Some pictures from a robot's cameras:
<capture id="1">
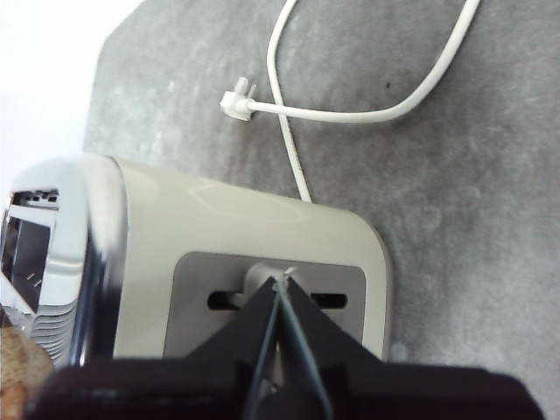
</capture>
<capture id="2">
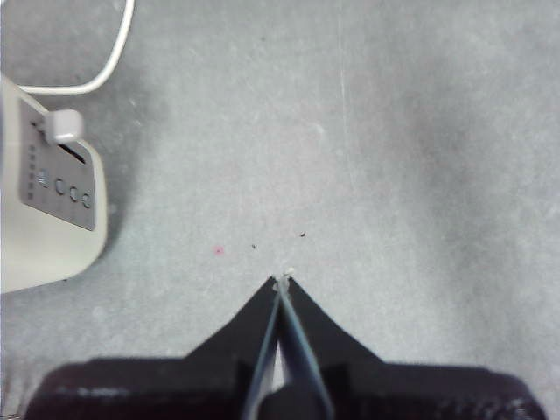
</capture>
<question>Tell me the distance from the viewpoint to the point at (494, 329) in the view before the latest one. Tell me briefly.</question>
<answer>Estimated at 20.1 centimeters.</answer>
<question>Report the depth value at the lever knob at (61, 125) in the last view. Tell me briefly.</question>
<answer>Depth: 30.3 centimeters.</answer>
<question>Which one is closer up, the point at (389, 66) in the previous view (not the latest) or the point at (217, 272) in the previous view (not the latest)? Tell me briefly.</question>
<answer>The point at (217, 272) in the previous view (not the latest) is nearer the lens.</answer>
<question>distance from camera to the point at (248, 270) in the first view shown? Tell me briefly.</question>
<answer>It's 16.0 centimeters away.</answer>
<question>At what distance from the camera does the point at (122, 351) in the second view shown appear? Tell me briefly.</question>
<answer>Somewhere near 38.8 centimeters.</answer>
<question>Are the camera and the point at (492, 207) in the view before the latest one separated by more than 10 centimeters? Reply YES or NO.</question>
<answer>YES.</answer>
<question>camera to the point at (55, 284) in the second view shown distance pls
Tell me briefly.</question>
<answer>I'd say 40.6 centimeters.</answer>
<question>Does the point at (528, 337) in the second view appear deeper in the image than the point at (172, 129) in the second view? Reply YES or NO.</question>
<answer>NO.</answer>
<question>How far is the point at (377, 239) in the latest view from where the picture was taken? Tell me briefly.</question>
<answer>Around 40.9 centimeters.</answer>
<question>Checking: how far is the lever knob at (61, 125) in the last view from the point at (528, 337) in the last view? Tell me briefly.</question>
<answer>About 45.3 centimeters apart.</answer>
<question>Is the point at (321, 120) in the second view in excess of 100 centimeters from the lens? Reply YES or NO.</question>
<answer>NO.</answer>
